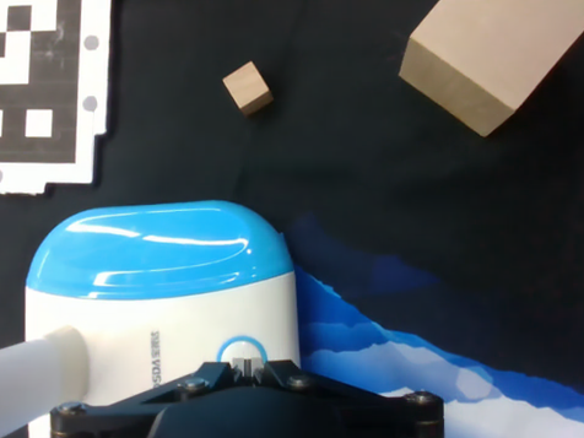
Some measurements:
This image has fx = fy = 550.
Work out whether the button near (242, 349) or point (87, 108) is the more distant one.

point (87, 108)

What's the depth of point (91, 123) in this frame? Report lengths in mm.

338

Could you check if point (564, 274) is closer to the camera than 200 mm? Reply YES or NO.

NO.

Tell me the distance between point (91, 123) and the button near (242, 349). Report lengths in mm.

168

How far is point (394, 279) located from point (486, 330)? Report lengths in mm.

55

